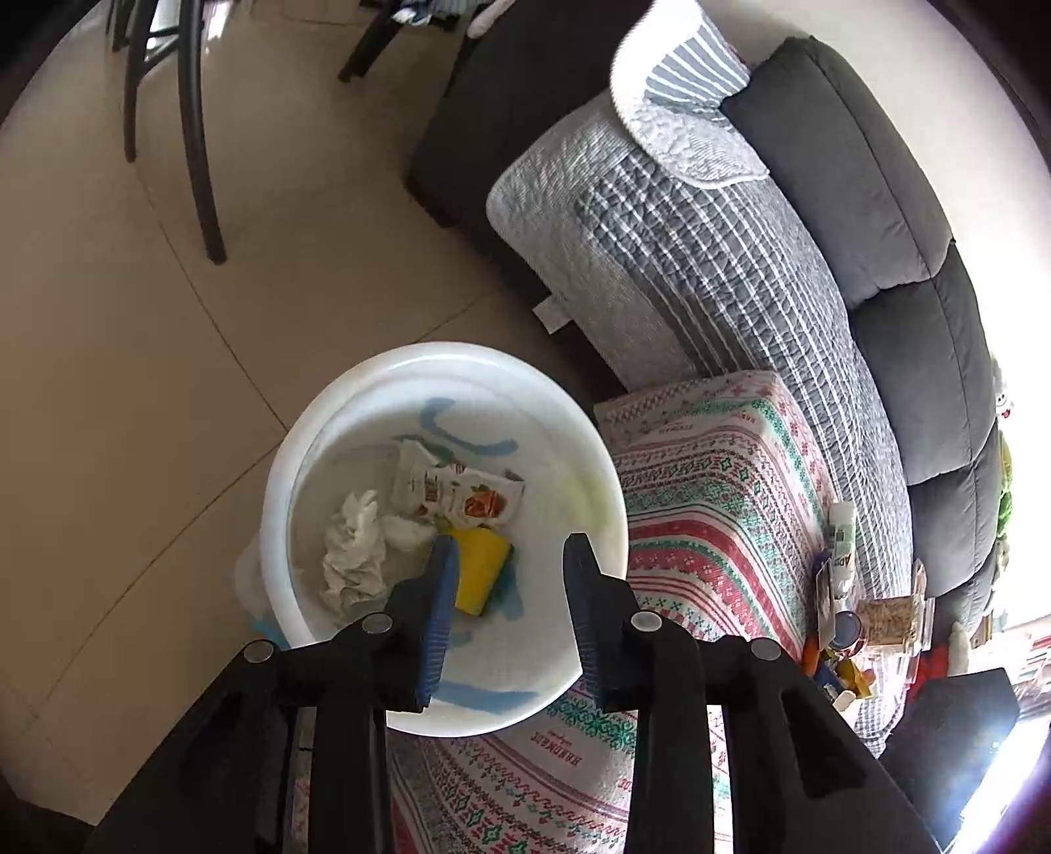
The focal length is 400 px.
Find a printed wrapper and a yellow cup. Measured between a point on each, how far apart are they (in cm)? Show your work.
Printed wrapper: pixel (459, 493), depth ~ 29.7 cm
Yellow cup: pixel (483, 568), depth ~ 28.1 cm
Difference in the image plane ~ 5.6 cm
Depth difference = 29.7 - 28.1 = 1.6 cm
Straight-line distance = sqrt(difference in the image plane**2 + depth difference**2) = sqrt(5.6**2 + 1.6**2) = 5.8 cm
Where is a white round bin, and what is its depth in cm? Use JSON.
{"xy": [594, 486], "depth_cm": 23.3}
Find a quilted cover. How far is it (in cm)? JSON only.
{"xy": [690, 249], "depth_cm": 38.1}
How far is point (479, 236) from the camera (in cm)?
57.1
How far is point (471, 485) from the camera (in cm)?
29.5
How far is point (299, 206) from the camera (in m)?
0.487
